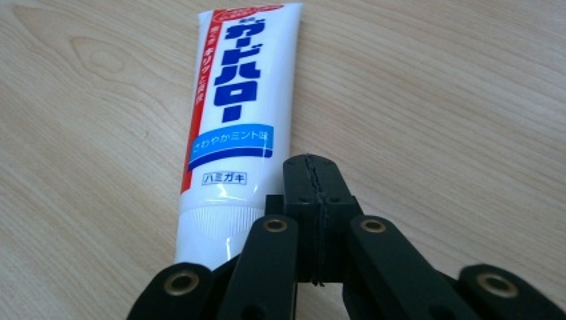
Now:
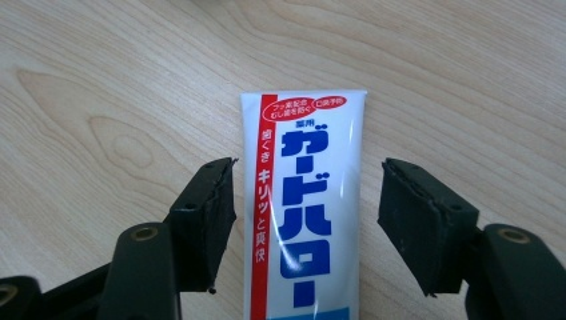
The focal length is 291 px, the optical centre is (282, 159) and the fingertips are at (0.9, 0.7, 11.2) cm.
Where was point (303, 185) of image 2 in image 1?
[240, 53]
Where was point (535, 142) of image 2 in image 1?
[453, 47]
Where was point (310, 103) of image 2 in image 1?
[253, 9]
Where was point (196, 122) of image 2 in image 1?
[165, 39]
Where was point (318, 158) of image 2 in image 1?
[255, 37]
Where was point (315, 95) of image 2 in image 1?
[258, 6]
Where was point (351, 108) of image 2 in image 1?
[287, 9]
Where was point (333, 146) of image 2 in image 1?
[268, 29]
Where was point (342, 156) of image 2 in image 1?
[275, 34]
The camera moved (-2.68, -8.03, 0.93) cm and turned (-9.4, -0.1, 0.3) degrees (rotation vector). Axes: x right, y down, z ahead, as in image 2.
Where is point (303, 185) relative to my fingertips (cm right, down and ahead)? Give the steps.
Same point in image 1: (240, 53)
Lens distortion: small
With the camera's turn undone = (240, 53) rotated by (9.4, 0.1, -0.3) degrees = (237, -5)
Shift in y = -5 - 185 = -190 px
Pixels from centre = -5 - 159 = -164 px
Depth = (focal length · move down - pixels from centre · move ahead) / shift = (291 · (-8.03) - (-164) · 0.93) / (-190) = (-2336.73 - (-152.52)) / (-190) = -2184.21 / (-190) = 11.5 cm
Right of the camera = (x - centre x) · depth / focal length = (303 - 282) · 11.5 / 291 = 0.8 cm
Down from the camera = (y - centre y) · depth / focal length = (185 - 159) · 11.5 / 291 = 1.0 cm
From the fingertips = (right, down, depth) - fingertips = (0.8, 1.0, 11.5) - (0.9, 0.7, 11.2) = (-0.1, 0.3, 0.3) cm
Is that point where the fingertips would close? yes
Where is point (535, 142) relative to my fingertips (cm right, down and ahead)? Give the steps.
Same point in image 1: (453, 47)
Lens distortion: small
With the camera's turn undone = (453, 47) rotated by (9.4, 0.1, -0.3) degrees = (467, -13)
Shift in y = -13 - 142 = -155 px
Pixels from centre = -13 - 159 = -172 px
Depth = (focal length · move down - pixels from centre · move ahead) / shift = (291 · (-8.03) - (-172) · 0.93) / (-155) = (-2336.73 - (-159.96)) / (-155) = -2176.77 / (-155) = 14.0 cm
Right of the camera ≈ 12.3 cm
Down from the camera ≈ -0.9 cm
From the fingertips = (right, down, depth) - fingertips = (12.3, -0.9, 14.0) - (0.9, 0.7, 11.2) = (11.4, -1.6, 2.8) cm
Is that point where the fingertips would close? no
